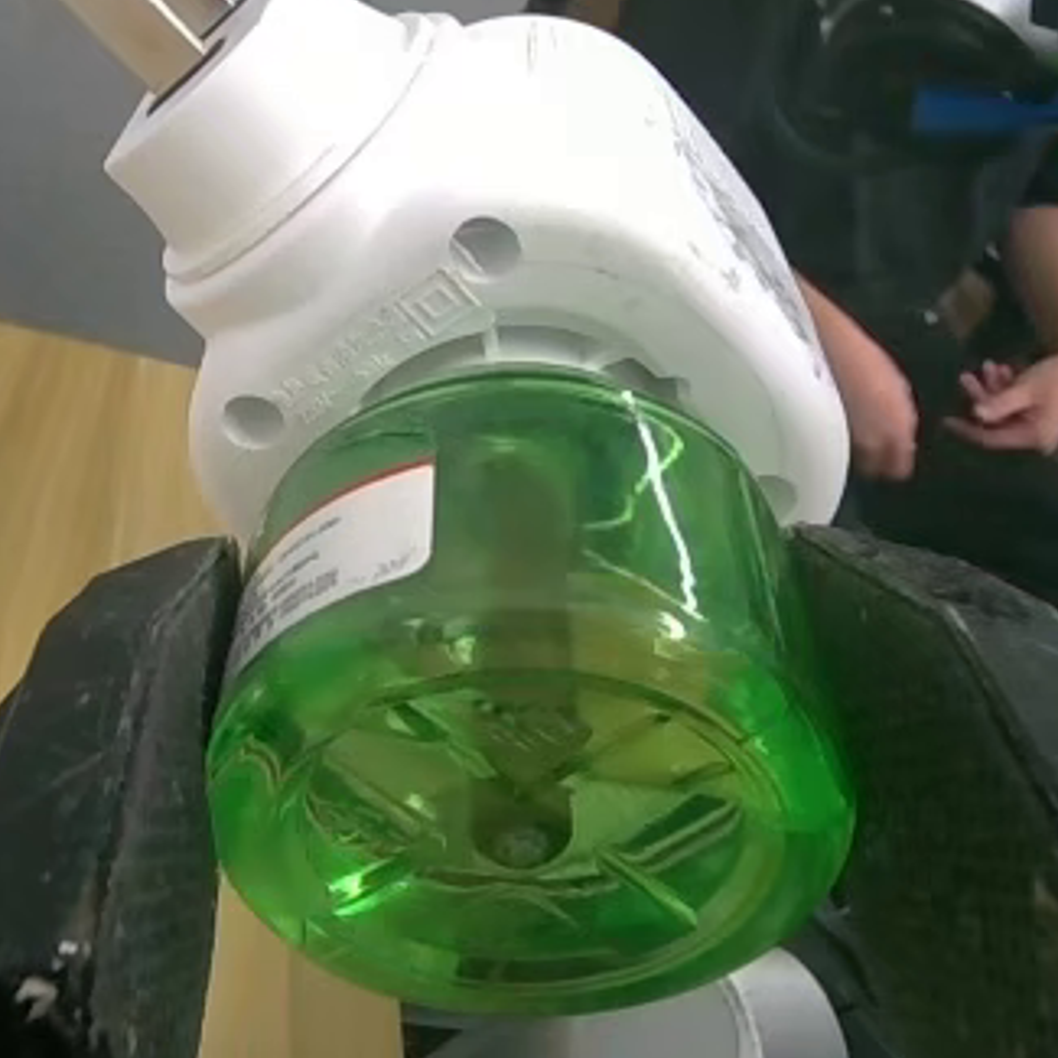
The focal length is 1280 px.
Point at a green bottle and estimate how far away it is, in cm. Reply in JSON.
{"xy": [522, 750], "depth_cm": 8.0}
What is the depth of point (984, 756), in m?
0.067
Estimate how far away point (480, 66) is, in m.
0.111
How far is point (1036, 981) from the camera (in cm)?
6.2
